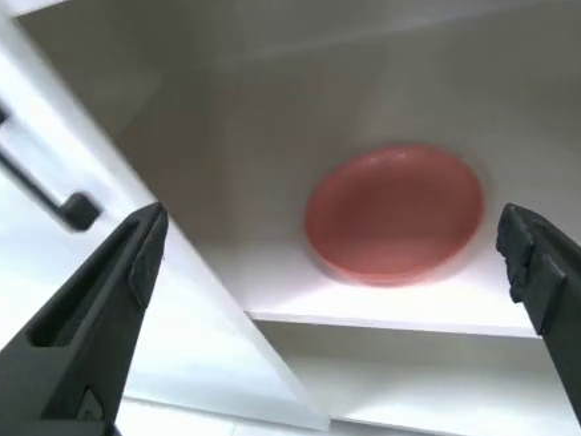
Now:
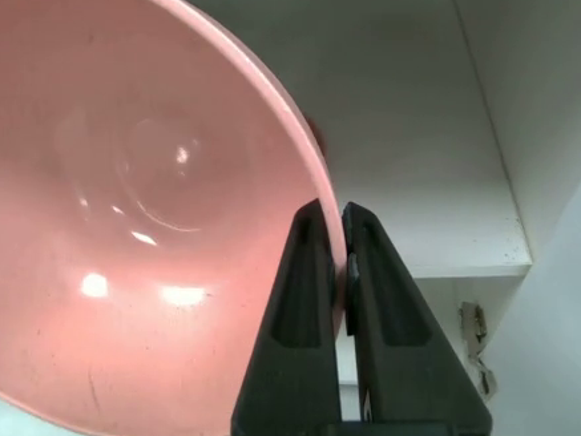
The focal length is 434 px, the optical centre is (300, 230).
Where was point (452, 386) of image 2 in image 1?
on the gripper
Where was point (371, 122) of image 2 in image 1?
[535, 163]
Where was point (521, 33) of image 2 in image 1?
out of view
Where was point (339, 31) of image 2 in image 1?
[492, 66]
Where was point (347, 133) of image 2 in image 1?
[508, 175]
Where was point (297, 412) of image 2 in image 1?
on the gripper
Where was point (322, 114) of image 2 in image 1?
[478, 155]
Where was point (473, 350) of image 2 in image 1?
out of view
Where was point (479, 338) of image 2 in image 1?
out of view
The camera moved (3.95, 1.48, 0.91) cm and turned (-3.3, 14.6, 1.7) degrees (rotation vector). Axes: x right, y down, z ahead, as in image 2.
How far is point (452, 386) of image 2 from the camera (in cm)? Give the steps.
Match in image 1: it moves with the camera, so can't triangulate
Depth ≈ 7.0 cm
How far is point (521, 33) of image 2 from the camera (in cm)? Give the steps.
Match in image 1: out of view, so can't triangulate
Depth ≈ 31.2 cm
